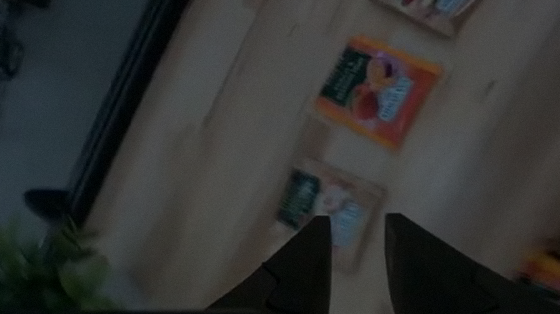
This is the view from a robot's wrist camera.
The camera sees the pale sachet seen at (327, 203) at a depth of 29.2cm.
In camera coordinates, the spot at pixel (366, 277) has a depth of 27.0cm.
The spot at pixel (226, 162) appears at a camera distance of 35.8cm.
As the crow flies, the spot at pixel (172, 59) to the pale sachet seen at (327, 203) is 23.1cm.
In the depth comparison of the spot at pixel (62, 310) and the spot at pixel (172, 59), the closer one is the spot at pixel (62, 310).
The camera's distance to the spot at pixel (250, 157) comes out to 34.4cm.
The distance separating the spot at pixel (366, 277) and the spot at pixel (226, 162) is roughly 15.7cm.
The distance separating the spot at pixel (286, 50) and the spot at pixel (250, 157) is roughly 9.4cm.
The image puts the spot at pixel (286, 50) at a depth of 33.9cm.
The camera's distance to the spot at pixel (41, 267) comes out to 32.4cm.
